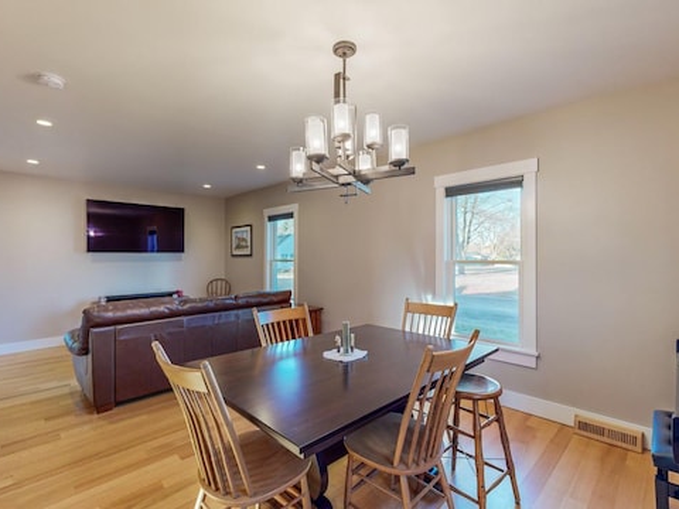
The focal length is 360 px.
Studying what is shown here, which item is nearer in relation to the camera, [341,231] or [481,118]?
[481,118]

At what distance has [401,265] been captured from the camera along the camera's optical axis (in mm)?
3772

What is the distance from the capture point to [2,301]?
4785mm

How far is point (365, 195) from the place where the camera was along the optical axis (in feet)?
13.5

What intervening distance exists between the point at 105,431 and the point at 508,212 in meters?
3.66

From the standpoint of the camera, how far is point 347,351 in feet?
6.49

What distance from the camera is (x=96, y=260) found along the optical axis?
5529mm

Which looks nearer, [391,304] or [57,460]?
[57,460]

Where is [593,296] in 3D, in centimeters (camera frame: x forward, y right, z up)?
(261, 187, -31)

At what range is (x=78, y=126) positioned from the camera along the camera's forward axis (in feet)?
10.3

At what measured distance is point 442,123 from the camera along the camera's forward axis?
305 centimetres

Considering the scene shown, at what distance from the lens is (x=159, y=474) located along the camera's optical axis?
7.10 ft

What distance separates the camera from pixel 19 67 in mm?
2172

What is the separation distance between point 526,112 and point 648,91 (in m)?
0.74

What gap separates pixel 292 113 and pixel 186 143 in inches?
53.8

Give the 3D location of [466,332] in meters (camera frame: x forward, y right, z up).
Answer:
(3.39, 1.21, -0.75)

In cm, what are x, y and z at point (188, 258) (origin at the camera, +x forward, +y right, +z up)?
(643, -270, -7)

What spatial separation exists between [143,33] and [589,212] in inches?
121

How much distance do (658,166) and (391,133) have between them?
6.27 ft

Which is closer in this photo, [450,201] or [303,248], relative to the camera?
[450,201]

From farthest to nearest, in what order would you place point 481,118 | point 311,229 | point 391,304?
point 311,229 > point 391,304 > point 481,118

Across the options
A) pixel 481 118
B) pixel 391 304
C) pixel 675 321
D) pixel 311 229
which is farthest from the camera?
pixel 311 229

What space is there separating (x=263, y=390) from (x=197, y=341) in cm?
216
